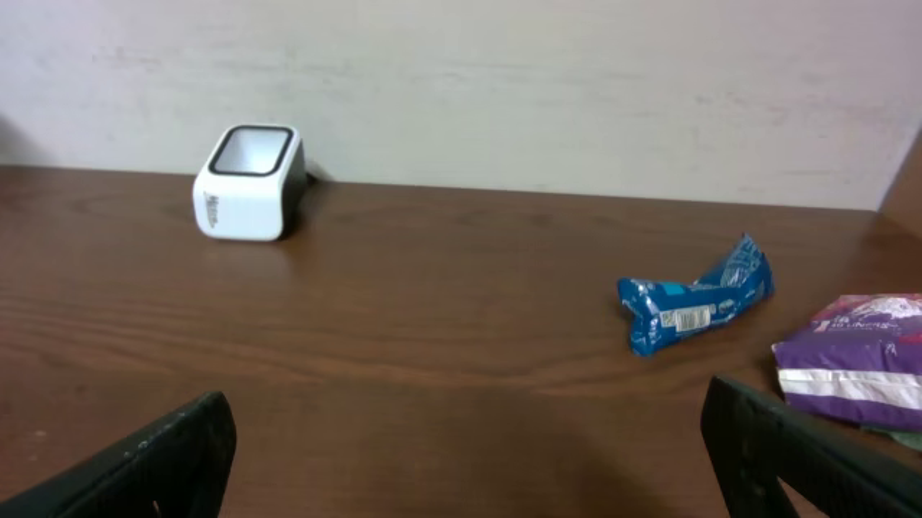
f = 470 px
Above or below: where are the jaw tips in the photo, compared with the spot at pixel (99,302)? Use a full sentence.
The jaw tips appear below the spot at pixel (99,302) in the photo.
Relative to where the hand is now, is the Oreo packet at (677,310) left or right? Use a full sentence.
The lateral correction needed for the Oreo packet at (677,310) is to the right.
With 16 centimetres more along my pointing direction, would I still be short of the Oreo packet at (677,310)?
yes
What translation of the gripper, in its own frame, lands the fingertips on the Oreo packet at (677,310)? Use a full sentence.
Shift 16.9 centimetres to the right, 11.5 centimetres down and 24.0 centimetres forward.
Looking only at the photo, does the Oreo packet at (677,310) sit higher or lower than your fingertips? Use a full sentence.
In the photo, the Oreo packet at (677,310) appears higher than the fingertips.
